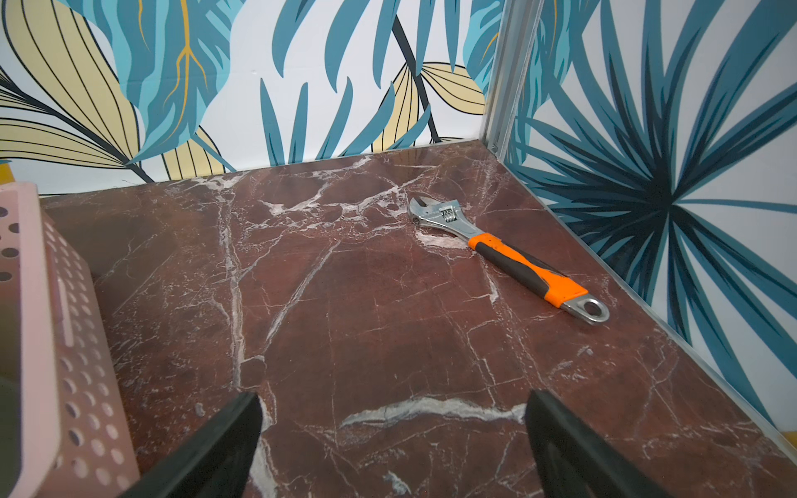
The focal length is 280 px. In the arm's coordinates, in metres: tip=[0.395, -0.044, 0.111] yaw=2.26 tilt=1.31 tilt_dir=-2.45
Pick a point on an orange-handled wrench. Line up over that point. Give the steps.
Orange-handled wrench: at (433, 213)
Spot straight below the gripper: (395, 478)
Gap right in the image: about 0.042 m
Gap up in the image: about 0.209 m
Image right, in the arm's axes = (cos(yaw), sin(yaw)) = (cos(2.26), sin(2.26)) = (-0.636, 0.772)
Image up, in the arm's axes = (-sin(yaw), cos(yaw)) = (-0.772, -0.636)
Move = gap right * image right + gap up * image up = 0.042 * (-0.636, 0.772) + 0.209 * (-0.772, -0.636) = (-0.188, -0.100) m
Target = tip + move = (0.395, -0.044) + (-0.188, -0.100) = (0.207, -0.144) m
Length of the move = sqrt((-0.188)^2 + (-0.100)^2) = 0.213 m
Lined up to begin with (within 0.02 m)? 0.213 >= 0.02, so no
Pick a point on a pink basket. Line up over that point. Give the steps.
Pink basket: at (79, 457)
Spot straight below the gripper: (395, 478)
Gap right in the image: about -0.137 m
Gap up in the image: about -0.005 m, ignoring height (the point only appears above the landing spot because of the viewpoint)
Image right, in the arm's axes = (cos(yaw), sin(yaw)) = (cos(2.26), sin(2.26)) = (-0.636, 0.772)
Image up, in the arm's axes = (-sin(yaw), cos(yaw)) = (-0.772, -0.636)
Move = gap right * image right + gap up * image up = -0.137 * (-0.636, 0.772) + (-0.005) * (-0.772, -0.636) = (0.091, -0.103) m
Target = tip + move = (0.395, -0.044) + (0.091, -0.103) = (0.486, -0.147) m
Length of the move = sqrt(0.091^2 + (-0.103)^2) = 0.137 m
Lined up to begin with (within 0.02 m)? 0.137 >= 0.02, so no
